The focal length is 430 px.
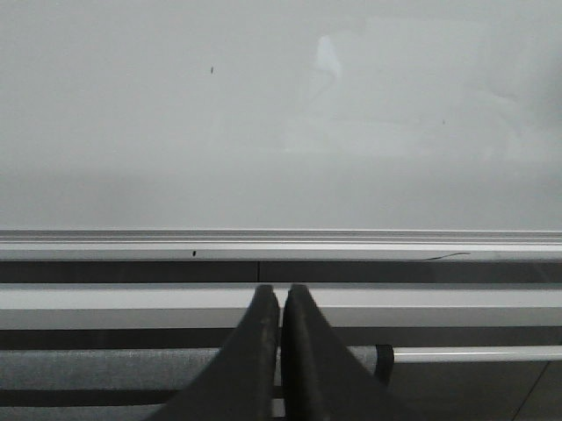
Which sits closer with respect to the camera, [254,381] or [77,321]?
[254,381]

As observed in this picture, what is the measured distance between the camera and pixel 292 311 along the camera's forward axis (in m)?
0.095

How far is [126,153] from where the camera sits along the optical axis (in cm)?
26.7

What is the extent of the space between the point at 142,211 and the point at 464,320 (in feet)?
0.703

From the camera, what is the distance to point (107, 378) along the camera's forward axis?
274mm

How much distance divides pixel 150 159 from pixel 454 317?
8.37 inches

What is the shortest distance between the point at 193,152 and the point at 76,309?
0.368ft

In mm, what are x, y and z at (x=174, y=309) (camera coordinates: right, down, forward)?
(-62, 67, 251)

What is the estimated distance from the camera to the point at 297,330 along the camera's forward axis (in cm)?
8.8

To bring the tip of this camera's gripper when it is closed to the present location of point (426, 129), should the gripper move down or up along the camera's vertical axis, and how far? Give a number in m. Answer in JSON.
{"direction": "up", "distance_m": 0.073}

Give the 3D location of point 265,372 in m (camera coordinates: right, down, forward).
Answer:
(-0.003, 0.030, 0.073)

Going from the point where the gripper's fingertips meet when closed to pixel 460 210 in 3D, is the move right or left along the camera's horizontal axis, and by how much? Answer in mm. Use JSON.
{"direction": "right", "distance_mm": 120}

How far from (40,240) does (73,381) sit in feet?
0.349

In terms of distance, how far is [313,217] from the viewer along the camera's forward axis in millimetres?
289

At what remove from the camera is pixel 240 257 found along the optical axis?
0.234m

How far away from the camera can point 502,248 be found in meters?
0.243

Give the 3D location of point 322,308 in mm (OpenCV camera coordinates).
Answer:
(25, 69, 259)

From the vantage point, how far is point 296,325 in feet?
0.294

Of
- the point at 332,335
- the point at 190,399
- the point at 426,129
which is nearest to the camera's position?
the point at 190,399

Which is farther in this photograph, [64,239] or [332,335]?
[64,239]

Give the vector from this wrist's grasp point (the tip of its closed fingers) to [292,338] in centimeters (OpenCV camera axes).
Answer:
(0.3, -0.4, -2.9)

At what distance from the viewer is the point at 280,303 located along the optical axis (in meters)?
0.227

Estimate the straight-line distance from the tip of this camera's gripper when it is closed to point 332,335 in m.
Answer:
0.032

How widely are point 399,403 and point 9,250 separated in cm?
22.0

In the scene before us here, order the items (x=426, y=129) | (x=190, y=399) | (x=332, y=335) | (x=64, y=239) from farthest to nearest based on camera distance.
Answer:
(x=426, y=129)
(x=64, y=239)
(x=332, y=335)
(x=190, y=399)

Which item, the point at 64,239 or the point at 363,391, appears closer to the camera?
the point at 363,391

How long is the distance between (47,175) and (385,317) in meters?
0.224
